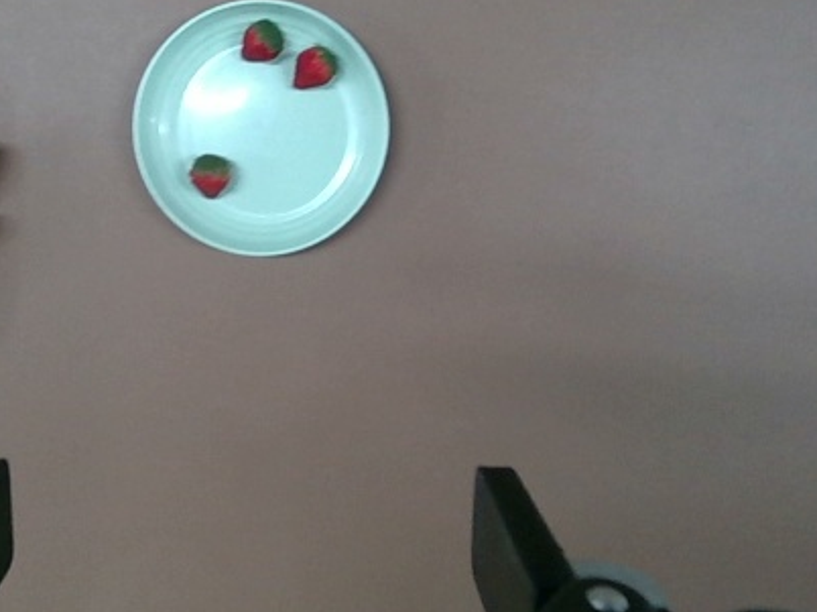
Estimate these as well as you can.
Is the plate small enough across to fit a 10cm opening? no
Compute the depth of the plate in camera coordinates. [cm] 62.3cm
